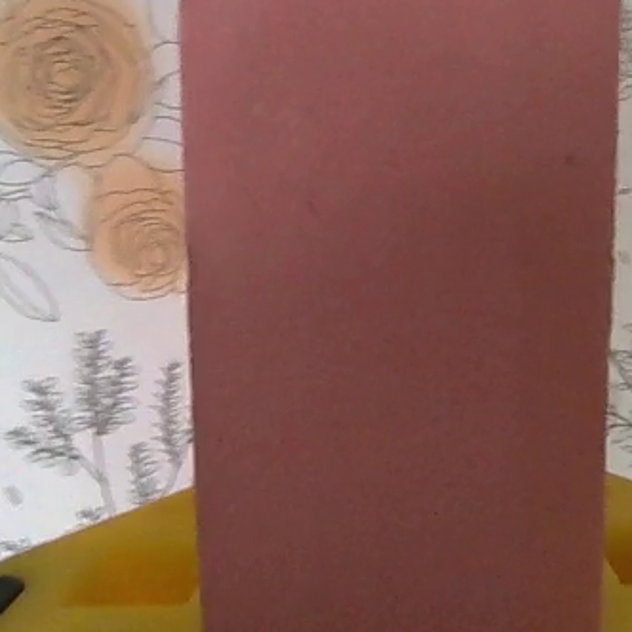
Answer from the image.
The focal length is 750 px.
Give me the side offset to the paper box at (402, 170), measured from the fingertips. [centimeters]
Answer: left: 0.1 centimeters
Robot, how far up or down in your own frame do you need to shift to line up with the paper box, in centimeters?
Answer: up: 5.3 centimeters
